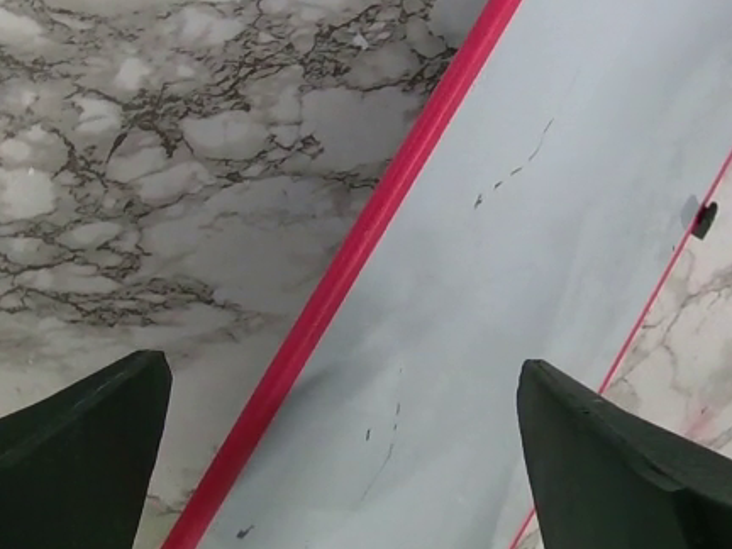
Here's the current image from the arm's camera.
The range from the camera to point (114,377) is 12.6 centimetres.
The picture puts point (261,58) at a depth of 31.6 centimetres.
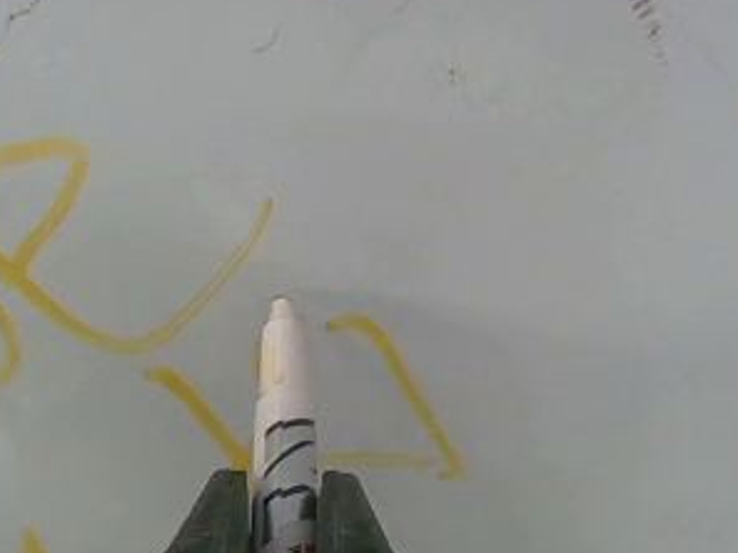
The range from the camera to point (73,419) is 19.7 centimetres.
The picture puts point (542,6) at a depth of 18.0 centimetres.
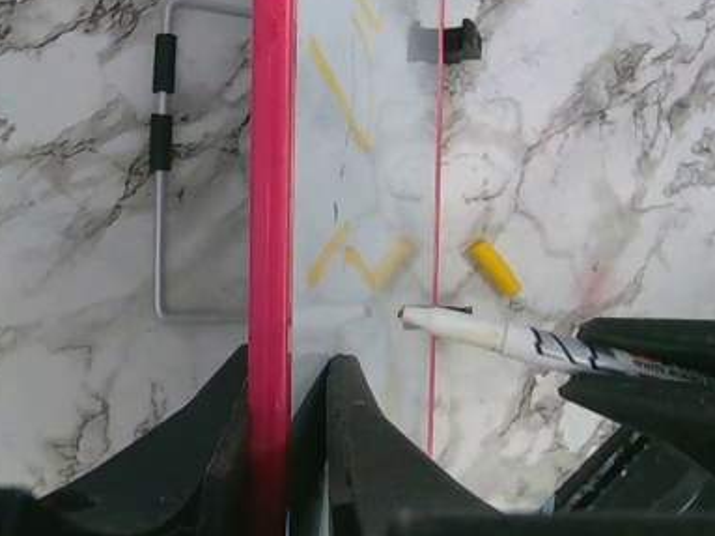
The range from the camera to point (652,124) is 50.4 centimetres.
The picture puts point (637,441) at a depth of 51.7 centimetres.
